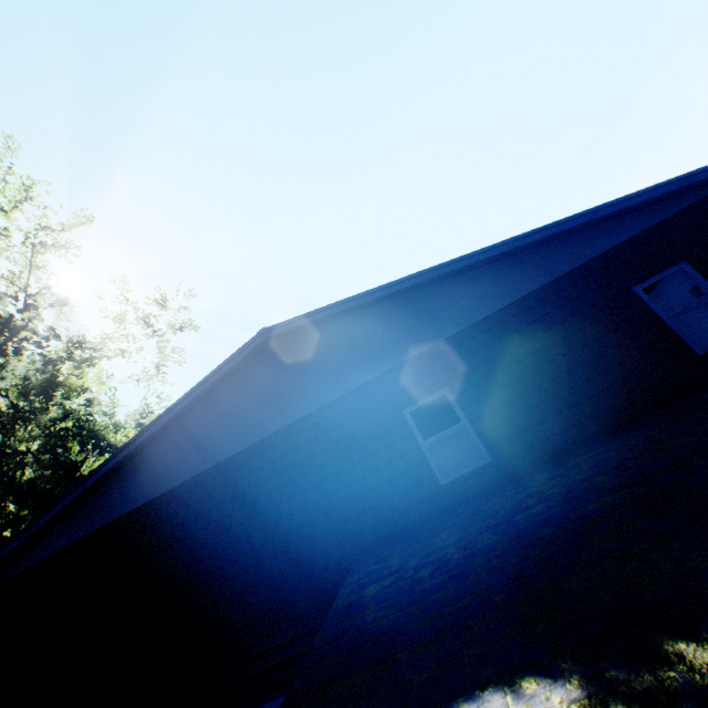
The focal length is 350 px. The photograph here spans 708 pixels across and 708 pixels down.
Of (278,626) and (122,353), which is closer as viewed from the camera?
(278,626)

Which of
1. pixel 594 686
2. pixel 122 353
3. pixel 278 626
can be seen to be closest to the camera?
pixel 594 686

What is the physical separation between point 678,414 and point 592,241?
3785 mm

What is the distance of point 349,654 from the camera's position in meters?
3.57

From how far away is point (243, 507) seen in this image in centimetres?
763

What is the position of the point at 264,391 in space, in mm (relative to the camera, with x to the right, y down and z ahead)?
(-2121, 882, 8430)

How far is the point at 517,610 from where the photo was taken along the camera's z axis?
2.92 meters

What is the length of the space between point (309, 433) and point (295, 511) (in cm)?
160

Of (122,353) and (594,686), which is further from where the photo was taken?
(122,353)

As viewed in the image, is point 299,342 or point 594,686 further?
point 299,342

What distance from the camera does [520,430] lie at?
656cm

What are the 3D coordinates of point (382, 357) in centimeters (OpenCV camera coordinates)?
(62, 9, 784)

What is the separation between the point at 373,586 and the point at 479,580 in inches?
73.2

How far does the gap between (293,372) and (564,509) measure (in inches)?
232

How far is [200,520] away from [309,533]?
103 inches

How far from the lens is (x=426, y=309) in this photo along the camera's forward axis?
7.92 m

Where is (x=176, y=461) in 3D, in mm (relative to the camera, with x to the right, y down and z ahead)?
(-4259, 2587, 8492)

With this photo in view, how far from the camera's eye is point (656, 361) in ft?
20.7

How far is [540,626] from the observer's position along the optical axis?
2.61 metres

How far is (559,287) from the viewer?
7227 millimetres

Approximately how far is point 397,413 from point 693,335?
9.13m

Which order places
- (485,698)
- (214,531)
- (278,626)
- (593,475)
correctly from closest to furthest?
(485,698) → (593,475) → (278,626) → (214,531)

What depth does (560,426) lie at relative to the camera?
252 inches
